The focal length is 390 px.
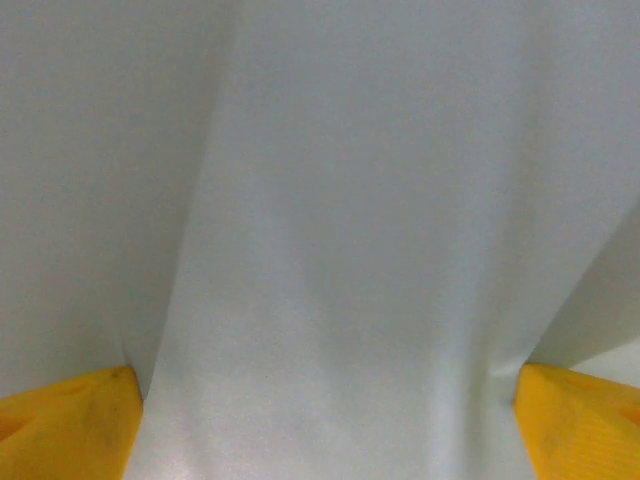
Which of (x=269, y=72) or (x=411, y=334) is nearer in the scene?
(x=269, y=72)

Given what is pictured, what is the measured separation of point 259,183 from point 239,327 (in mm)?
33

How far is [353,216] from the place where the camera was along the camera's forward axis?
0.076 m

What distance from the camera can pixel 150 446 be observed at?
10.1 cm

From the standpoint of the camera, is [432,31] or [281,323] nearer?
[432,31]

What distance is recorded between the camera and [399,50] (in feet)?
0.211

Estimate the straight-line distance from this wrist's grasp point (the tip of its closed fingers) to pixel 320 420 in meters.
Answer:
0.010

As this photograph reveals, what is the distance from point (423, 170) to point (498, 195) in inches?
0.61

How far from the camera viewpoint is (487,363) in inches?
3.51

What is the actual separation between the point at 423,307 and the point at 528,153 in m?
0.036

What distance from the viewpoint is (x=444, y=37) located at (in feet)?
0.208

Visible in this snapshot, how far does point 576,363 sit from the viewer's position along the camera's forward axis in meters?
0.089

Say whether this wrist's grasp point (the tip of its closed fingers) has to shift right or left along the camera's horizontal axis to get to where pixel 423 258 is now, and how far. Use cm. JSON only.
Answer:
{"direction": "right", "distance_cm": 1.9}

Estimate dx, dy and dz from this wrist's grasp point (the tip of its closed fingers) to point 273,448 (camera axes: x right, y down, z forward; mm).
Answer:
(-14, 19, 7)

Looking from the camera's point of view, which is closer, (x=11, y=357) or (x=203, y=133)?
(x=203, y=133)

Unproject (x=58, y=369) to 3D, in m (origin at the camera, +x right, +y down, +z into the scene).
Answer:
(-0.061, 0.030, 0.091)

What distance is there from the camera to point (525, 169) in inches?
2.83

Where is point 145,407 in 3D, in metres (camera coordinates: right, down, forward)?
(-0.043, 0.041, 0.095)

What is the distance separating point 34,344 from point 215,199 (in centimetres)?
5.7

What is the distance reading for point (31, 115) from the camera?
0.069m

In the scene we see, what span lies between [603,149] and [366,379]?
0.067 meters

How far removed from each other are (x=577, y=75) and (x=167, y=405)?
11.0cm

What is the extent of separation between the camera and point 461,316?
0.084m

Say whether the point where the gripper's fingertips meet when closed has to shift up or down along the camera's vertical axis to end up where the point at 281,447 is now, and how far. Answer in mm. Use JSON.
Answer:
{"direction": "down", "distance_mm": 19}

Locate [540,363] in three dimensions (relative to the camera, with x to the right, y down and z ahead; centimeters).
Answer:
(5.0, 2.8, 8.8)
